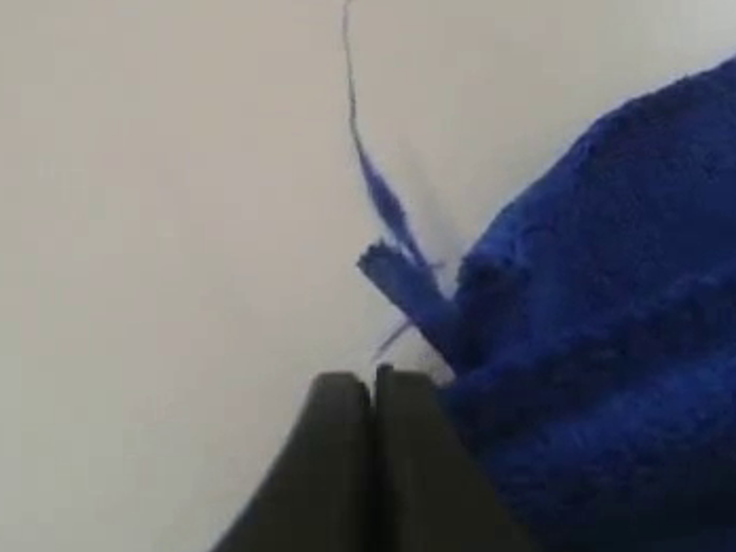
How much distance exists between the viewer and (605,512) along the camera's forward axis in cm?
15.9

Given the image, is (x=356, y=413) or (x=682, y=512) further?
(x=682, y=512)

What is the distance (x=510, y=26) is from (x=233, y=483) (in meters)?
0.095

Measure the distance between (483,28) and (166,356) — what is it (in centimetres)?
8.3

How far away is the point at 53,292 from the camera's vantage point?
169mm

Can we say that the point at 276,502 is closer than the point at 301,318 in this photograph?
Yes

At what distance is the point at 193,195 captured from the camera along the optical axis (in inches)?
6.93

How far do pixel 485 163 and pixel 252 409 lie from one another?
5.8cm

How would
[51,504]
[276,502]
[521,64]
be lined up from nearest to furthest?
1. [276,502]
2. [51,504]
3. [521,64]

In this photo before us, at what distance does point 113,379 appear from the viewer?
164mm

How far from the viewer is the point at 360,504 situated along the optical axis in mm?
91

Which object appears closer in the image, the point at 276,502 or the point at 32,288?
the point at 276,502

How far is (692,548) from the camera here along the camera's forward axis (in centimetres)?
16.2

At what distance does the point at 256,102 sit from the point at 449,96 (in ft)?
0.113

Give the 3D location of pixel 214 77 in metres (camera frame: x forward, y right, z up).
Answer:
(0.185, -0.028, 0.036)

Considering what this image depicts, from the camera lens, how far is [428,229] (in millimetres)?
176

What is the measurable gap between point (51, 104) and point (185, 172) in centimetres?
2.8

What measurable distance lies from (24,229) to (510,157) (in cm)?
8.4

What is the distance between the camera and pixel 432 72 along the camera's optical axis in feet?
0.609

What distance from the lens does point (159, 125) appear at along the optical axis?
0.593ft

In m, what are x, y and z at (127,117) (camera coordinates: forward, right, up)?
(0.182, -0.042, 0.028)

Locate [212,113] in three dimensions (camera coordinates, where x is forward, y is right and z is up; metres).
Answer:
(0.182, -0.028, 0.029)

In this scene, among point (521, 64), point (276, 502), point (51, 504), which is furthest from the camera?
point (521, 64)
